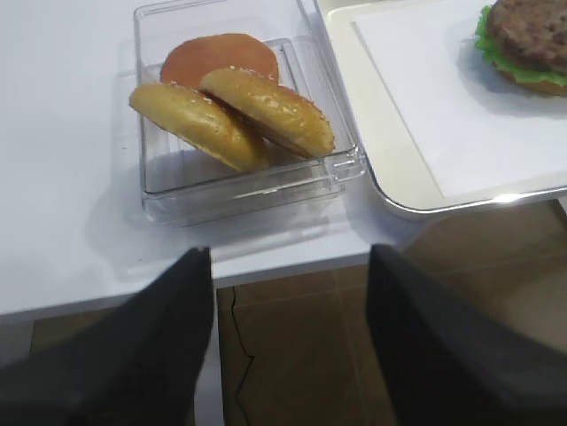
1. What's the depth to the bun box @ (164, 191)? Use a full sentence.
Seen from the camera, the bun box @ (164, 191) lies at a depth of 26.8 cm.
2. What's the depth to the surface at (26, 77)? Use a full sentence.
Seen from the camera, the surface at (26, 77) lies at a depth of 41.3 cm.
3. What's the depth to the surface at (215, 67)? Use a full sentence.
Seen from the camera, the surface at (215, 67) lies at a depth of 34.1 cm.
4. What's the depth to the surface at (357, 272)? Use a full sentence.
Seen from the camera, the surface at (357, 272) lies at a depth of 112.5 cm.
5. What's the depth to the surface at (260, 106)? Use a full sentence.
Seen from the camera, the surface at (260, 106) lies at a depth of 24.3 cm.
6. What's the depth to the surface at (423, 105)? Use a full sentence.
Seen from the camera, the surface at (423, 105) lies at a depth of 36.0 cm.
7. So how far is the surface at (260, 106) from the bun box @ (164, 191)? Use a full sentence.
The vector from the surface at (260, 106) to the bun box @ (164, 191) has a length of 8.1 cm.
8. How far back from the lens is the surface at (72, 13)? Use a full sentence.
By my estimate, the surface at (72, 13) is 46.3 cm from the camera.
